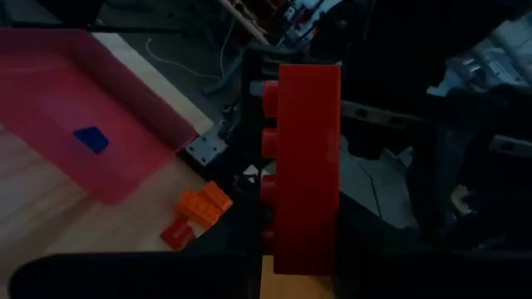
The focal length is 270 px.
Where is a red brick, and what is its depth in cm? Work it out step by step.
Location: (307, 166)
Edge pixels: (305, 274), (309, 65)
Apparent size = √((309 - 305)² + (274 - 65)²) = 209 px
Physical size ≈ 6.5 cm
Distance = focal length · physical size / apparent size = 270 · 6.5 / 209 = 8.4 cm
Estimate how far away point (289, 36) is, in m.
2.128
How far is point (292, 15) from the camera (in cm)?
213.8
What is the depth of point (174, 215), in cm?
40.6
